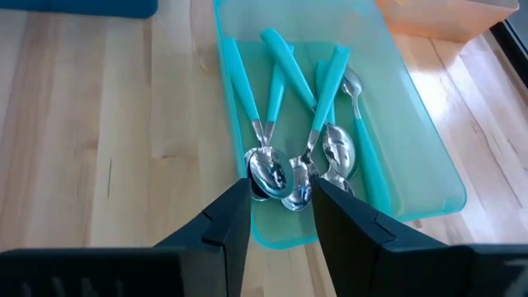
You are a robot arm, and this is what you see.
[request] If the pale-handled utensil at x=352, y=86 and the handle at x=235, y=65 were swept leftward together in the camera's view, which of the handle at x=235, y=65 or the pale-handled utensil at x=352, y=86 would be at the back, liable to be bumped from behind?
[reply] the pale-handled utensil
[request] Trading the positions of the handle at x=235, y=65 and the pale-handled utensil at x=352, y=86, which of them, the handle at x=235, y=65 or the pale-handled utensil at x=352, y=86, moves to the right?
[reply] the handle
